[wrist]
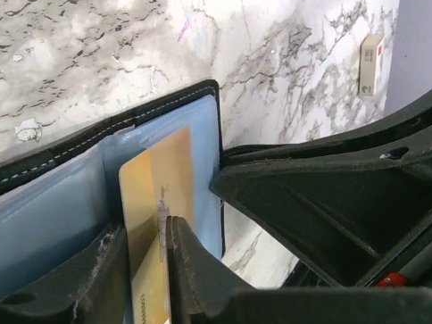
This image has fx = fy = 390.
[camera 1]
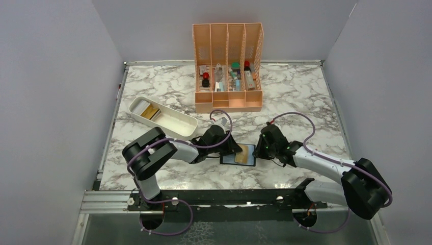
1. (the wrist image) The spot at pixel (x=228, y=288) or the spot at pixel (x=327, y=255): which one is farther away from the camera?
The spot at pixel (x=327, y=255)
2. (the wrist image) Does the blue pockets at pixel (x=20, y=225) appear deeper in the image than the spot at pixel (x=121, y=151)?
No
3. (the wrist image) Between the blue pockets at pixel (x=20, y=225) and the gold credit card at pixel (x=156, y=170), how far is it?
5.7 centimeters
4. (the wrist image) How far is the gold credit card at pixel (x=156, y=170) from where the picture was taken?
15.0 centimeters
